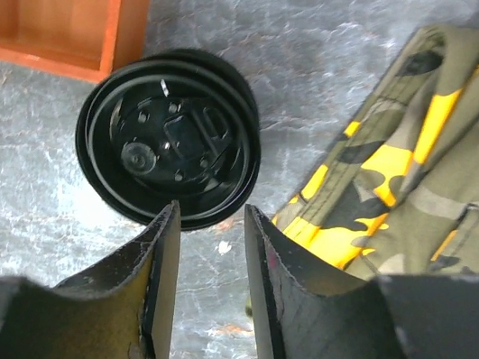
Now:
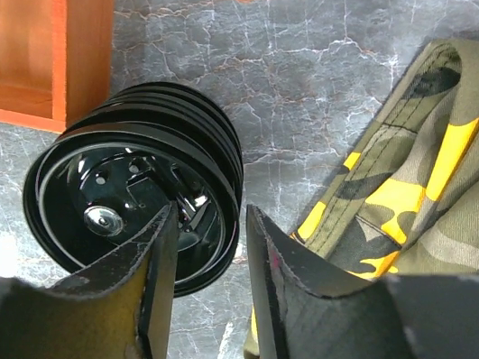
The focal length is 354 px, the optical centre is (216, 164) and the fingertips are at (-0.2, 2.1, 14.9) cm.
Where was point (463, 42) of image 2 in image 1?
[448, 28]
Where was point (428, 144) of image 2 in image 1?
[417, 116]
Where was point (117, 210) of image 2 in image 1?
[153, 148]
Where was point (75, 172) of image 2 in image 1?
[119, 112]
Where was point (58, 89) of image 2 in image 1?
[108, 44]
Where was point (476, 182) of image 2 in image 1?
[456, 144]
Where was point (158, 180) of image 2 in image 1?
[192, 120]
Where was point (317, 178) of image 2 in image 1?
[321, 144]
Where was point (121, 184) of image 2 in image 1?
[159, 123]
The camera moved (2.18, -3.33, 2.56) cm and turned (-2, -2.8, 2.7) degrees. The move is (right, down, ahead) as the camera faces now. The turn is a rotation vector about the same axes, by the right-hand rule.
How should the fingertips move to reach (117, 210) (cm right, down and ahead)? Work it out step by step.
In image 1: (153, 148)
Lens distortion: small
With the camera's turn undone = (153, 148) rotated by (2, 2.8, -2.7) degrees = (170, 138)
Shift in y = 138 - 210 = -72 px
Pixels from centre = 138 - 164 = -26 px
Depth = (focal length · move down - pixels from centre · move ahead) / shift = (354 · (-3.33) - (-26) · 2.56) / (-72) = (-1178.82 - (-66.56)) / (-72) = -1112.26 / (-72) = 15.4 cm
Right of the camera = (x - centre x) · depth / focal length = (117 - 216) · 15.4 / 354 = -4.3 cm
Down from the camera = (y - centre y) · depth / focal length = (210 - 164) · 15.4 / 354 = 2.0 cm
From the fingertips = (right, down, depth) - fingertips = (-4.3, 2.0, 15.4) - (-0.2, 2.1, 14.9) = (-4.1, -0.1, 0.5) cm
Is that point where the fingertips would close? maybe
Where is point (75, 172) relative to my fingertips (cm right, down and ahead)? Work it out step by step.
In image 1: (119, 112)
Lens distortion: small
With the camera's turn undone = (119, 112) rotated by (2, 2.8, -2.7) degrees = (134, 104)
Shift in y = 104 - 172 = -68 px
Pixels from centre = 104 - 164 = -60 px
Depth = (focal length · move down - pixels from centre · move ahead) / shift = (354 · (-3.33) - (-60) · 2.56) / (-68) = (-1178.82 - (-153.6)) / (-68) = -1025.22 / (-68) = 15.1 cm
Right of the camera = (x - centre x) · depth / focal length = (75 - 216) · 15.1 / 354 = -6.0 cm
Down from the camera = (y - centre y) · depth / focal length = (172 - 164) · 15.1 / 354 = 0.3 cm
From the fingertips = (right, down, depth) - fingertips = (-6.0, 0.3, 15.1) - (-0.2, 2.1, 14.9) = (-5.8, -1.8, 0.2) cm
Is that point where the fingertips would close? no
